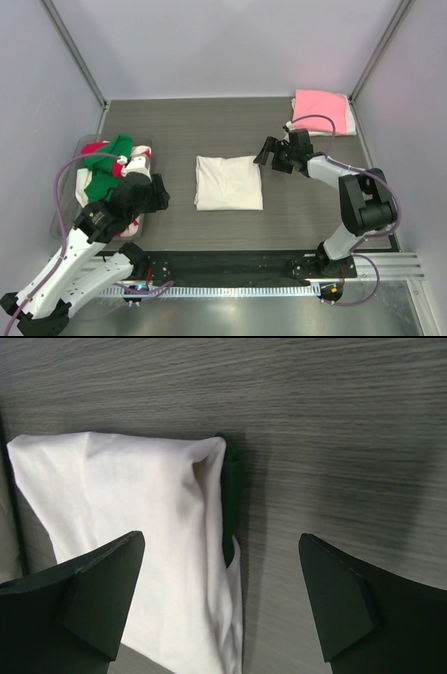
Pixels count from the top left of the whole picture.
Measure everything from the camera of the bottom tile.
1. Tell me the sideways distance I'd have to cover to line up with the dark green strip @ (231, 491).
Close to 0.3 inches right.
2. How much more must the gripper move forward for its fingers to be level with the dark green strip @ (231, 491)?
1.7 inches along the approach axis.
